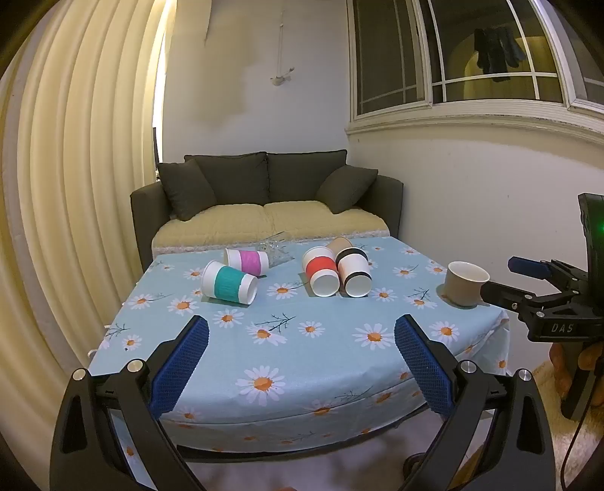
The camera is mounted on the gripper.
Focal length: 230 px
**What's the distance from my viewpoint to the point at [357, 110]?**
142 centimetres

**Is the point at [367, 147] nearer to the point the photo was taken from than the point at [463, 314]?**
no

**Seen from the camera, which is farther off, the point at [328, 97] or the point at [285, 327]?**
the point at [328, 97]

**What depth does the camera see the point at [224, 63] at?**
119 centimetres

